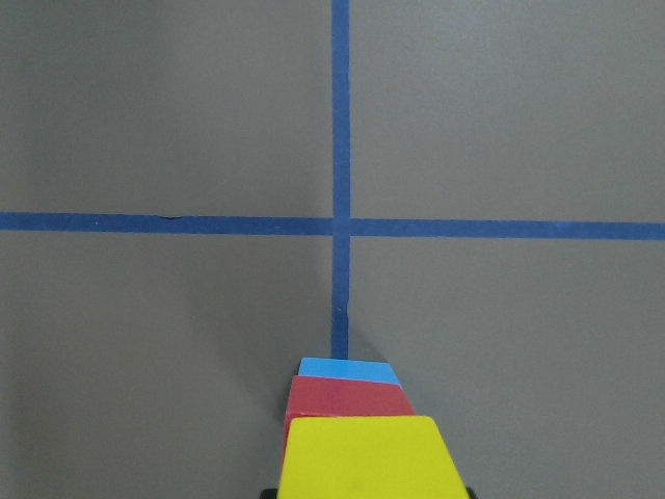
- Estimate the camera's range to the yellow block at pixel (365, 457). Measure in centimetres. Roughly is fine.
- around 15 centimeters
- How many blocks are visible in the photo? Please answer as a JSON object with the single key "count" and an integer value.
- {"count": 3}
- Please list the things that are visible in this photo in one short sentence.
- The photo shows a yellow block, a red block, a light blue block and blue lines on a grey surface.
- From where this photo was taken, how far away is the point at (12, 261)? Measure in centimetres. Roughly is fine.
- around 27 centimeters
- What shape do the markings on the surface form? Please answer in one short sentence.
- The markings form a cross.
